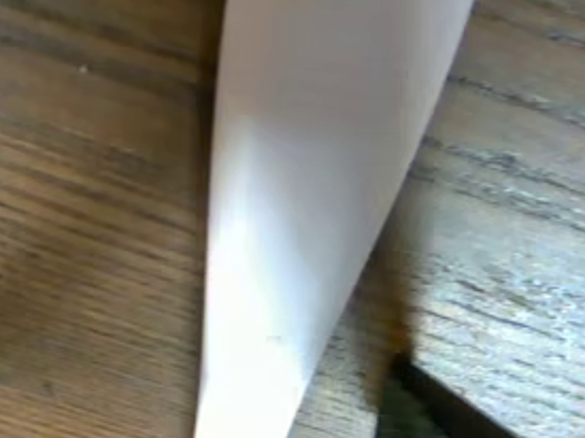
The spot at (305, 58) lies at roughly 67 mm from the camera.
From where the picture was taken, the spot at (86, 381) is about 100 mm away.
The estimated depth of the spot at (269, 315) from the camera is 87 mm.
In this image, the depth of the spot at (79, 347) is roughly 96 mm.
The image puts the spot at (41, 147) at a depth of 78 mm.
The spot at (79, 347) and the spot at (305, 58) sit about 55 mm from each other.
